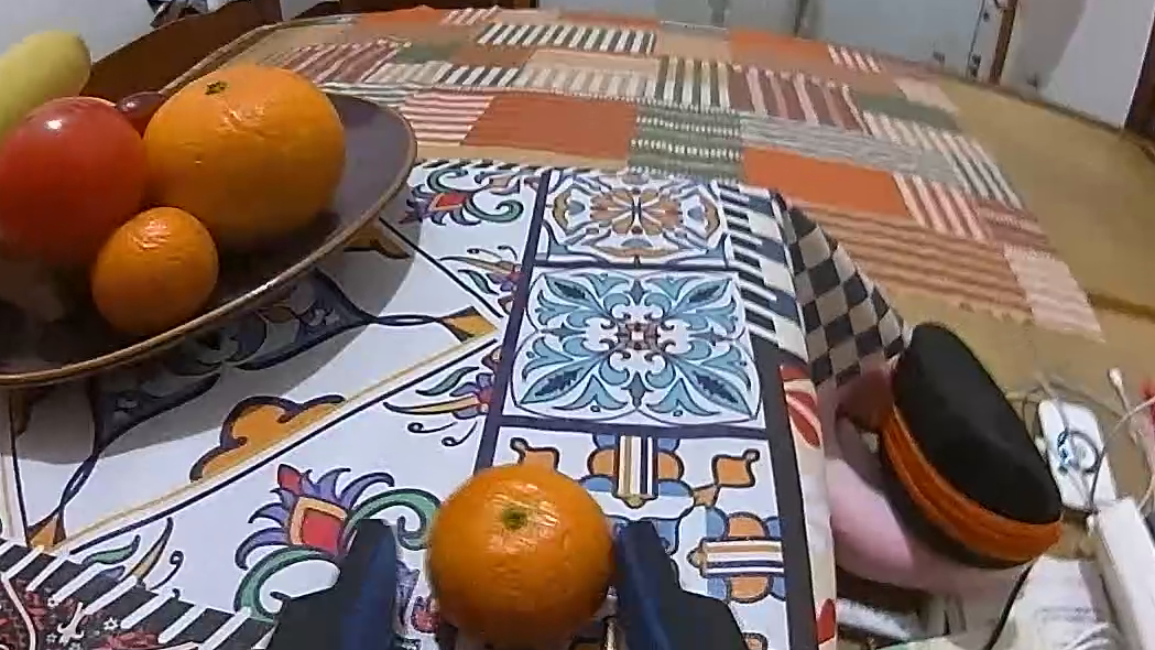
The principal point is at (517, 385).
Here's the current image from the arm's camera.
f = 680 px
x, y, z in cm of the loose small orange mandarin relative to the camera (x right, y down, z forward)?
(0.4, 3.0, 10.8)
